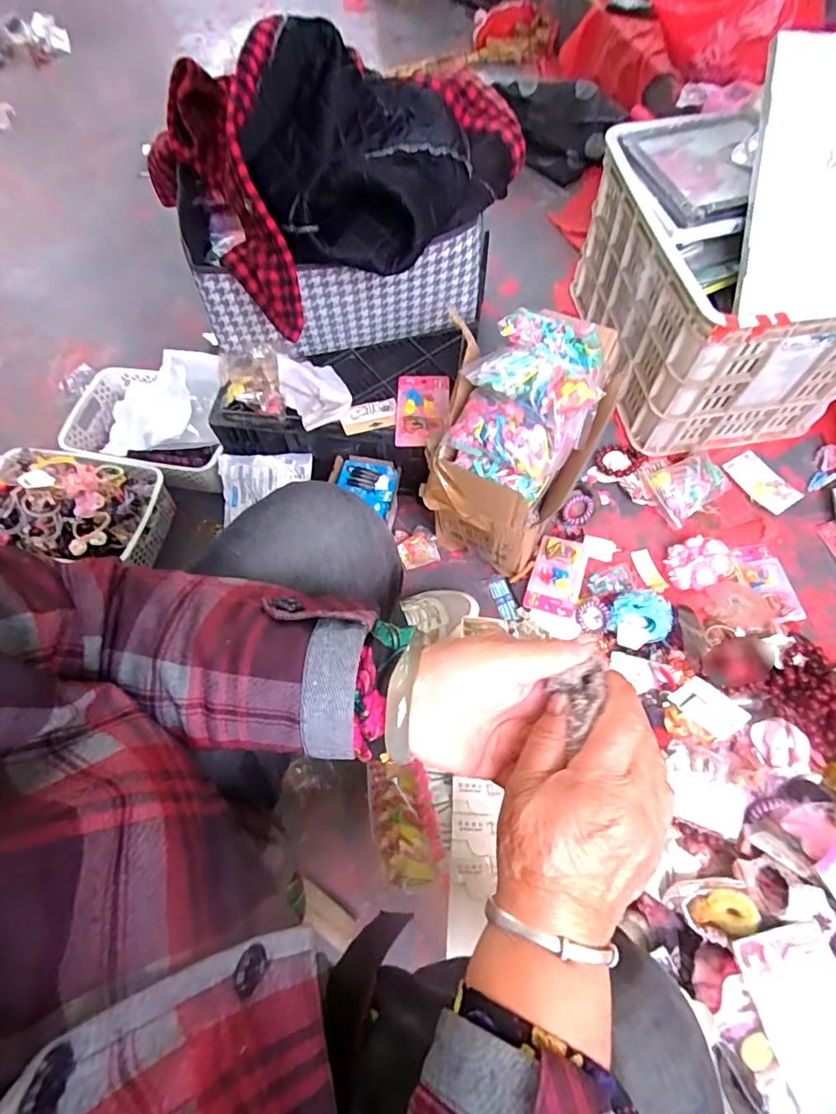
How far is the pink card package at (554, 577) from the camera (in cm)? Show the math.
Endpoints: (555, 536), (533, 616)
True size: about 13.3 cm
Apparent size = sqrt((555 - 533)^2 + (616 - 536)^2) = 83 px
Focal length: about 520 px
Depth = focal length * true size / apparent size = 520 * 13.3 / 83 = 83.3 cm
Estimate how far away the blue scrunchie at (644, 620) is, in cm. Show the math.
Endpoints: (607, 620), (674, 620)
True size: about 10.3 cm
Apparent size = 674 - 607 = 67 px
Depth = focal length * true size / apparent size = 520 * 10.3 / 67 = 79.9 cm
